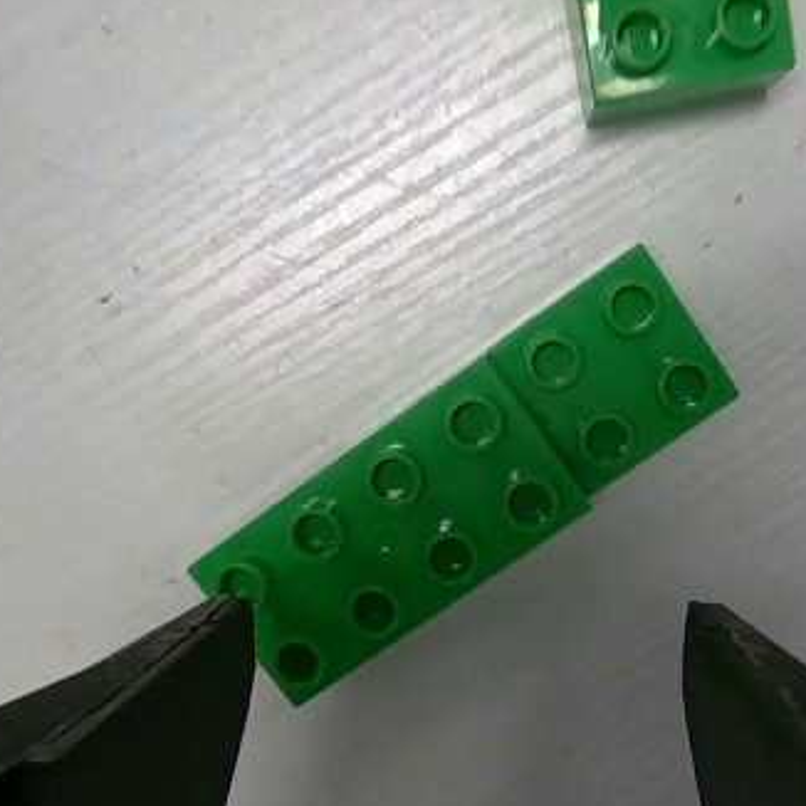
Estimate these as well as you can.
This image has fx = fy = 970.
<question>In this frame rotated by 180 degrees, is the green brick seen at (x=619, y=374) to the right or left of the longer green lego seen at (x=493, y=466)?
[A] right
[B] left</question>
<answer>B</answer>
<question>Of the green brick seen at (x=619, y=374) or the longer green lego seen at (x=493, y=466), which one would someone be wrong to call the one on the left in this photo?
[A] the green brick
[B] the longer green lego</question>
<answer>A</answer>
